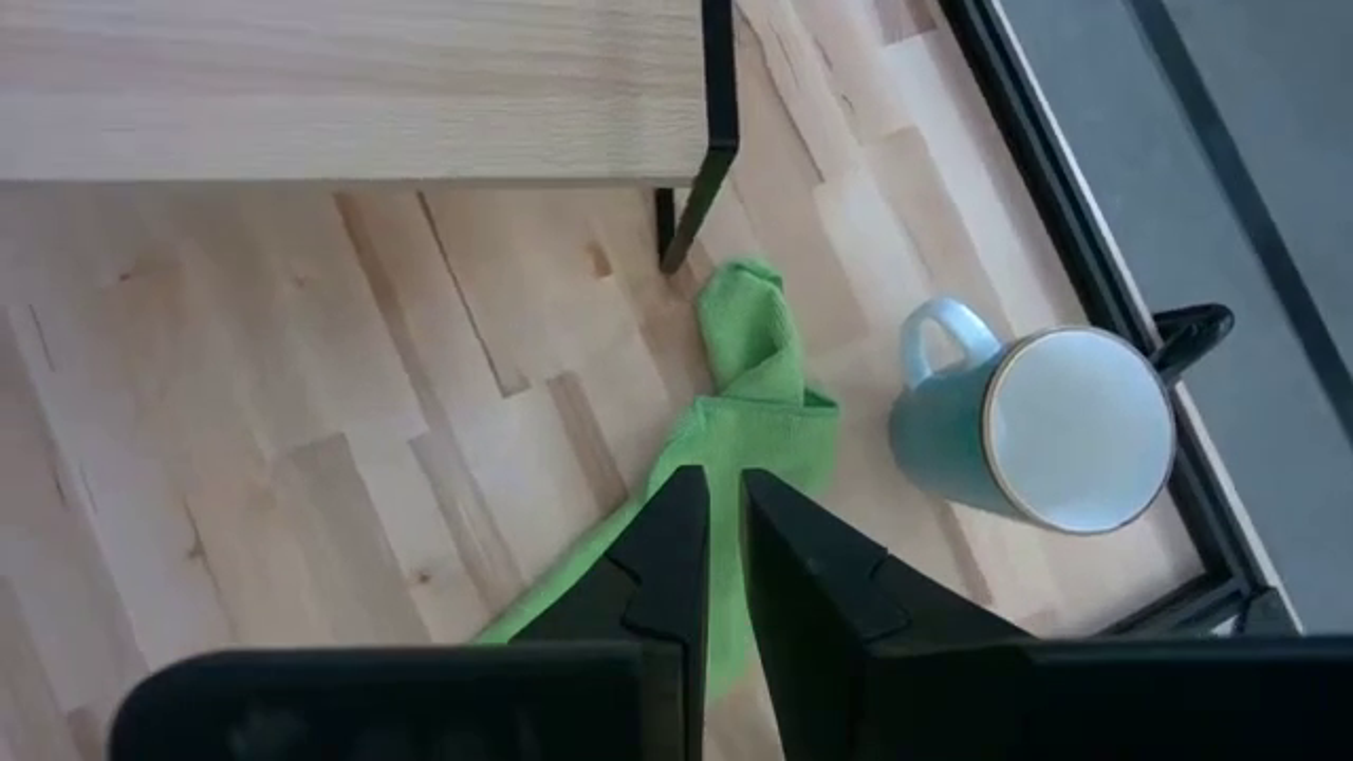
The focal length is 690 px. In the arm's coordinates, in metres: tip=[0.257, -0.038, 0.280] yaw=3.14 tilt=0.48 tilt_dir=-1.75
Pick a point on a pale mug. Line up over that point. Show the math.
Pale mug: pixel (1032, 425)
Going straight down, the gripper lands at: (647, 469)
Error right in the picture ≈ 0.165 m
Error up in the picture ≈ 0.021 m
Picture right, in the arm's axes = (cos(yaw), sin(yaw)) = (cos(3.14), sin(3.14)) = (-1.000, 0.002)
Picture up, in the arm's axes = (-sin(yaw), cos(yaw)) = (-0.002, -1.000)
Move = error right × picture right + error up × picture up = 0.165 × (-1.000, 0.002) + 0.021 × (-0.002, -1.000) = (-0.165, -0.021) m
Target = tip + move = (0.257, -0.038) + (-0.165, -0.021) = (0.092, -0.059) m
Distance to move = √((-0.165)² + (-0.021)²) = 0.166 m
Already lined up (within 0.02 m)? 0.166 ≥ 0.02, so no
